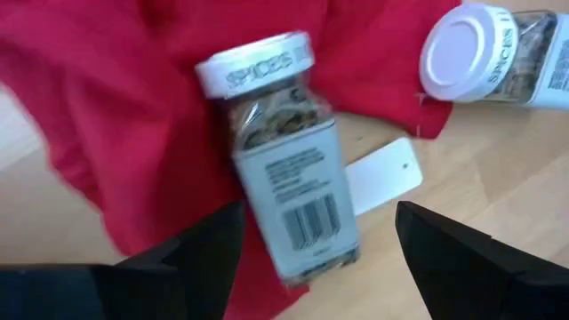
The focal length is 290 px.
Query: Distance from the white tag located at (382,173) to the surface at (438,265)? Report lengths in m.
Result: 0.100m.
